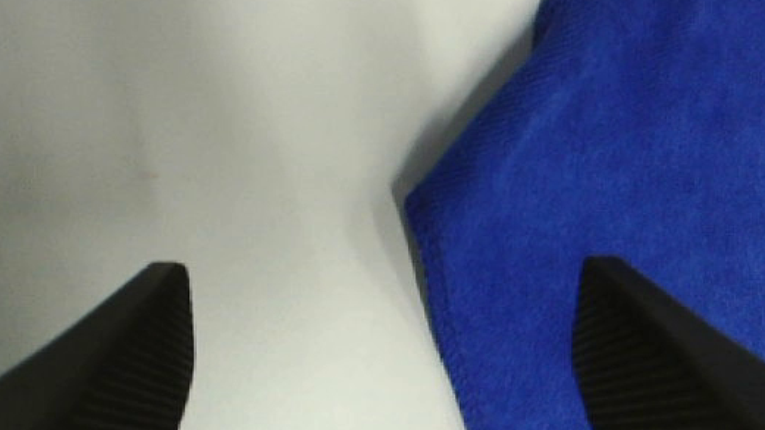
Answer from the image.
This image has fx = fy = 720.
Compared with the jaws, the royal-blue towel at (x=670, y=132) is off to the right.
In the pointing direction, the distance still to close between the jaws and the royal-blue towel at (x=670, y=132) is 3.6 in.
